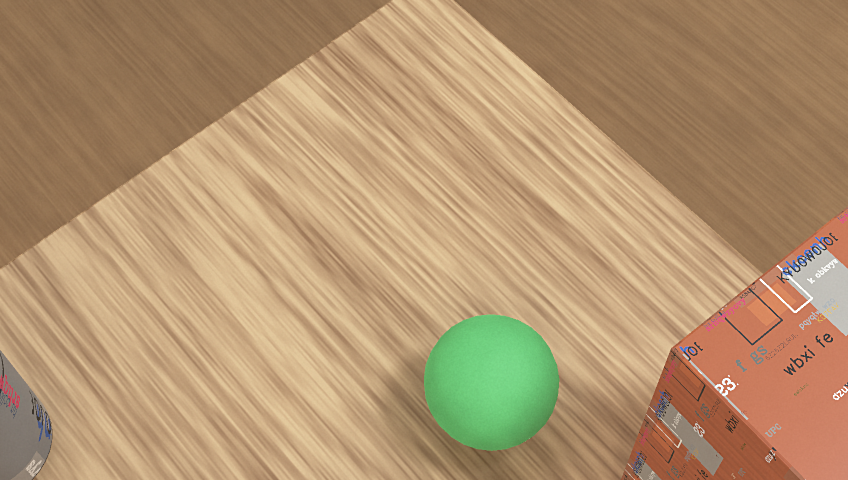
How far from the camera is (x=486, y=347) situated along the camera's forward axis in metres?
0.50

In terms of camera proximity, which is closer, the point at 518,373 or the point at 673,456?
the point at 673,456

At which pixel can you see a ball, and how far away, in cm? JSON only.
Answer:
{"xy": [491, 382], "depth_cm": 49.9}

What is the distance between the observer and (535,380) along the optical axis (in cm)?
50.4

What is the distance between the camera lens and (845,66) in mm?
1424

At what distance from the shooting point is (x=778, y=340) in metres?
0.38

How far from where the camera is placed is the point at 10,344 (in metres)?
0.57

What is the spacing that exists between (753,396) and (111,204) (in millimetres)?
346

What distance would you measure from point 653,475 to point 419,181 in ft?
0.68

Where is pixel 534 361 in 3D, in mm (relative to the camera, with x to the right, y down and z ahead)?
(45, 49, 506)

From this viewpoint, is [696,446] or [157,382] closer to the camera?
[696,446]

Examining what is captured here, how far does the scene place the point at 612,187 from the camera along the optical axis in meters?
0.60

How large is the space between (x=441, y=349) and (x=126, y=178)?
92.5 cm

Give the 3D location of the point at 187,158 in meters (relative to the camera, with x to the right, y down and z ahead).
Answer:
(-0.116, -0.040, 0.617)

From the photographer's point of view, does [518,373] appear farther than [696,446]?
Yes

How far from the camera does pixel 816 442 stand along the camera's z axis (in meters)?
0.36

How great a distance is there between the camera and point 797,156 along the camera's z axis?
53.85 inches
